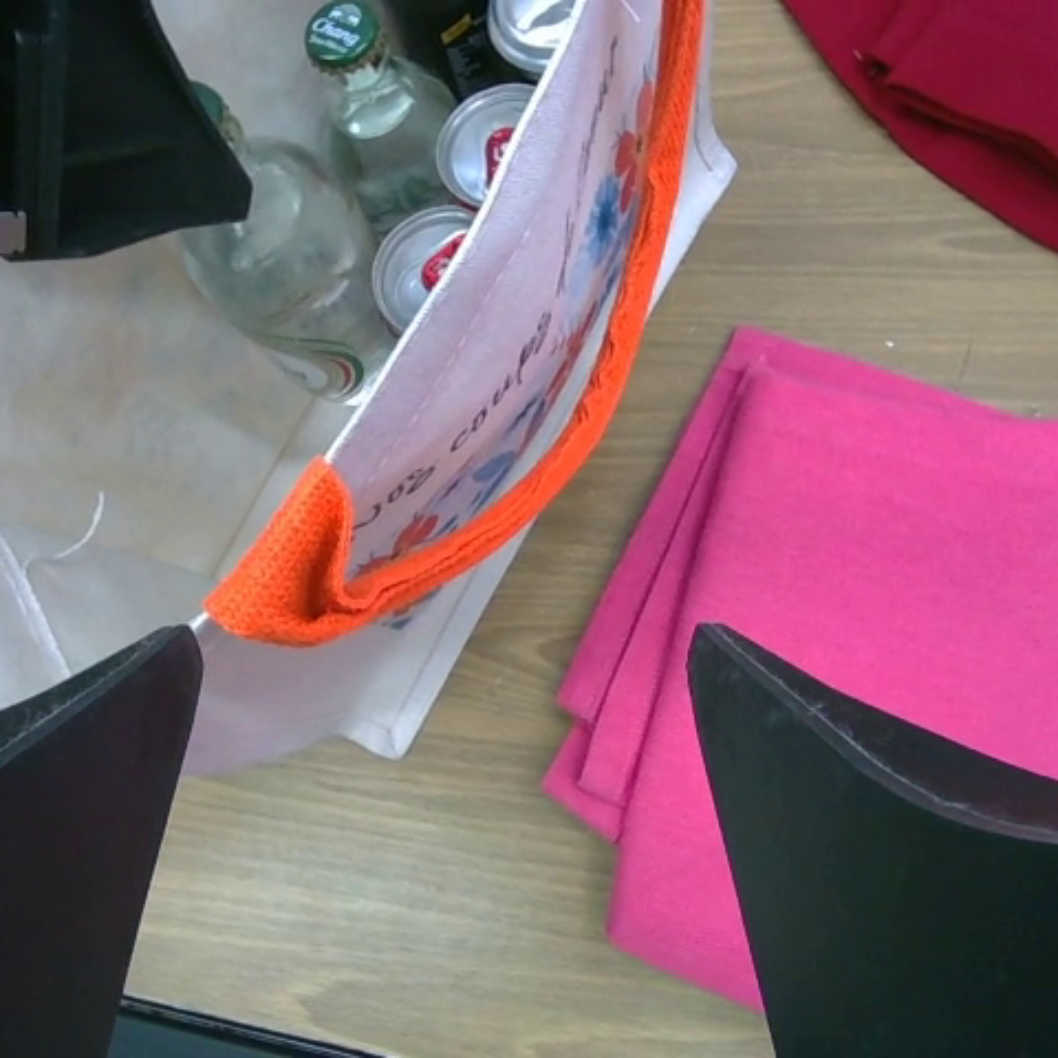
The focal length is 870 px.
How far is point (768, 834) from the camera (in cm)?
11.0
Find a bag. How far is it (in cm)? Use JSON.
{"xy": [58, 435], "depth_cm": 31.4}
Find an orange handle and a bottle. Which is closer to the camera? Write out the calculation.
Orange handle: at (294, 596), depth ≈ 17.6 cm
Bottle: at (283, 274), depth ≈ 30.0 cm
Depths: 17.6 < 30.0
Closer to the camera: orange handle
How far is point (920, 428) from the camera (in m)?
0.36
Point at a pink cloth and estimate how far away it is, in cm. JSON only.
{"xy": [959, 560], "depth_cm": 34.9}
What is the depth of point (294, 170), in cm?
29.2
